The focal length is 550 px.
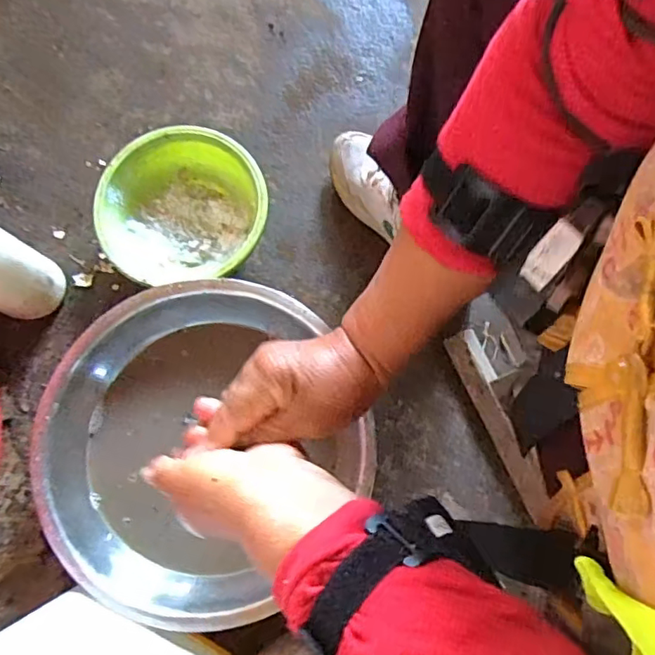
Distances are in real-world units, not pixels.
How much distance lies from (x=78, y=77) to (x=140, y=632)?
669mm

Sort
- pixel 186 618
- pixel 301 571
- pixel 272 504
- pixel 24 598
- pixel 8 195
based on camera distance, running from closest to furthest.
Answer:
pixel 301 571
pixel 272 504
pixel 186 618
pixel 24 598
pixel 8 195

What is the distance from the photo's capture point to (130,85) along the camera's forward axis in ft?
2.38

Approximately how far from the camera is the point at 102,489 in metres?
0.60

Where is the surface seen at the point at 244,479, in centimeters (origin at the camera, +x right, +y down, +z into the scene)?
(-4.8, 8.8, 32.1)

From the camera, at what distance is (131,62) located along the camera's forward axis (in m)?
0.73

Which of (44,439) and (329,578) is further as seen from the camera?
(44,439)

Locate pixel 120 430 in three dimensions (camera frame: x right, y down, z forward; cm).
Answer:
(-22.9, 11.4, 61.4)

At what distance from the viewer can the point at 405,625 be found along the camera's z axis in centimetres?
23.8

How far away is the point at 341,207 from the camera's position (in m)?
0.70

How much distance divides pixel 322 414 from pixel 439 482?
34.6 cm

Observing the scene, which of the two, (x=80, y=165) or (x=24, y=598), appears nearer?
(x=24, y=598)

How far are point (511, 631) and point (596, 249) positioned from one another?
0.18 m

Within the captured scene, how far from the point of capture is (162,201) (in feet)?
2.25

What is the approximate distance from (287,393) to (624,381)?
21.0 centimetres

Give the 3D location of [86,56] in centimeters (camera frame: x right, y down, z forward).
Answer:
(-31.9, -35.9, 73.4)

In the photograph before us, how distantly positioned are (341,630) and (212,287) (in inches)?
15.86

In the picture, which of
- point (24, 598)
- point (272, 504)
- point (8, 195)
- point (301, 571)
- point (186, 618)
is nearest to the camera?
point (301, 571)

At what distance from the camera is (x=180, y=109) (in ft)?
2.37

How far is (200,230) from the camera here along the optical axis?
686 mm

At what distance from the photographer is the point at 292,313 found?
1.933ft

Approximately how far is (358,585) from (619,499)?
143 millimetres
